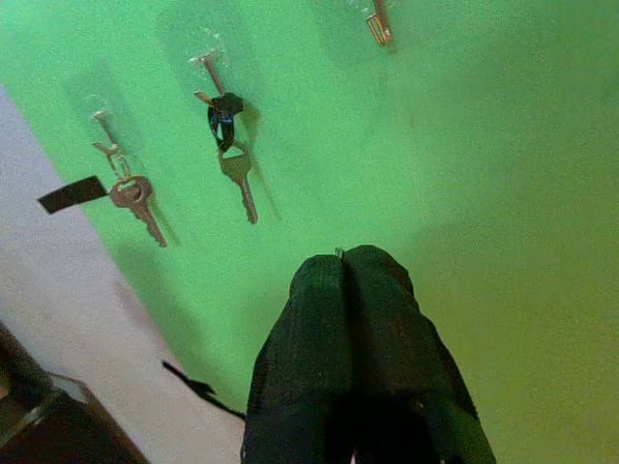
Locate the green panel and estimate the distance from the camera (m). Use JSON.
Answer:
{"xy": [465, 145], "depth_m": 0.151}

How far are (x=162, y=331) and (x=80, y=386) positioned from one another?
1.181 ft

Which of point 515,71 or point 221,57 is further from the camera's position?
point 221,57

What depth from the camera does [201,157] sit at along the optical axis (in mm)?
223

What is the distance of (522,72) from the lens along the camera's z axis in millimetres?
129

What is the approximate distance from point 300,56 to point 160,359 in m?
0.358

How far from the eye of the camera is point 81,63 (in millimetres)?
229

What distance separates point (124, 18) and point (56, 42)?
0.063 metres

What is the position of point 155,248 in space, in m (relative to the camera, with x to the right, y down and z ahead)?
(-0.118, 0.016, 0.299)

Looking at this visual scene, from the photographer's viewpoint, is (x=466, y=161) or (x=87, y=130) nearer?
(x=466, y=161)

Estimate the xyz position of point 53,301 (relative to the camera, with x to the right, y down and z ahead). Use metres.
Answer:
(-0.313, 0.089, 0.475)

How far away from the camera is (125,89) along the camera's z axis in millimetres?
223

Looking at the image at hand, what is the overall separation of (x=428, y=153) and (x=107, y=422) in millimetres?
686

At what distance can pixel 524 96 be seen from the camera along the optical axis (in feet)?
0.436

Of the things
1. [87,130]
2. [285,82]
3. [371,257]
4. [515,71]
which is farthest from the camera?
[87,130]

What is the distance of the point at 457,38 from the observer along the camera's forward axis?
13.3 centimetres

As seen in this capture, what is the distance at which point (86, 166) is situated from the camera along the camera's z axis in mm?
283

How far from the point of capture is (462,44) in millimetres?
133
